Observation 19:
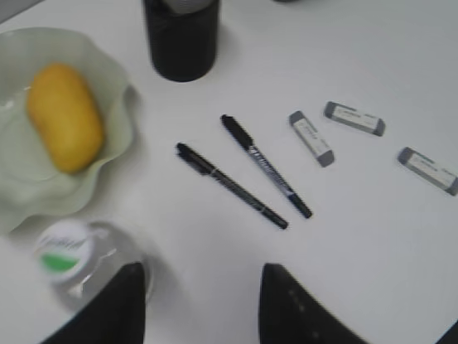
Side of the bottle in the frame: left.
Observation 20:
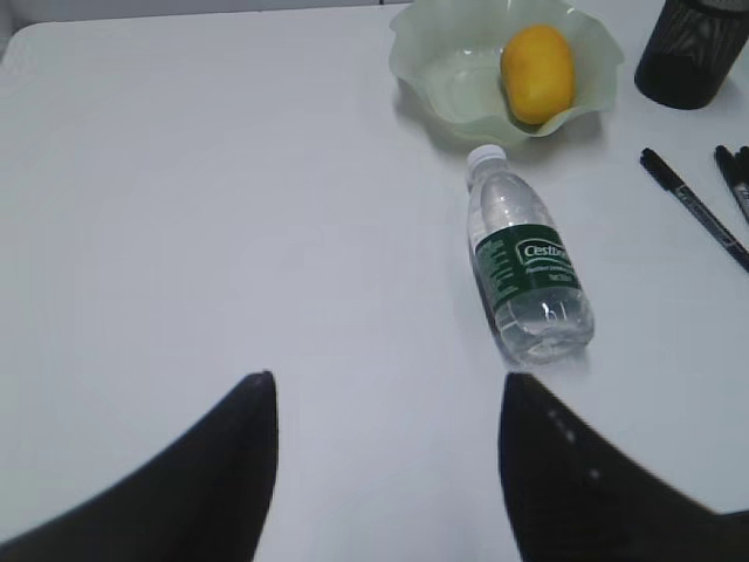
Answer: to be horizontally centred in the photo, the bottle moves left.
